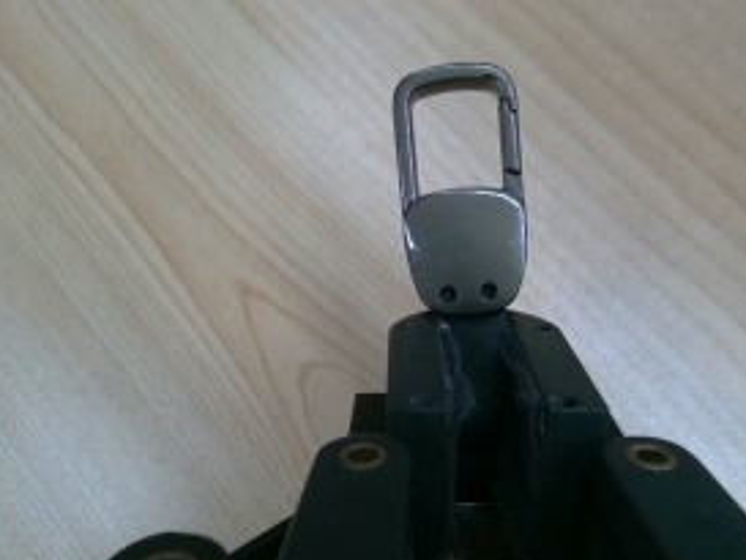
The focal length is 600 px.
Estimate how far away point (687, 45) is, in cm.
17.9
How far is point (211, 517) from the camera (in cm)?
15.4
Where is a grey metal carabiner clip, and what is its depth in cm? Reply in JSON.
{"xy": [463, 222], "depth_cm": 8.2}
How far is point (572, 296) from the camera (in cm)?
16.3
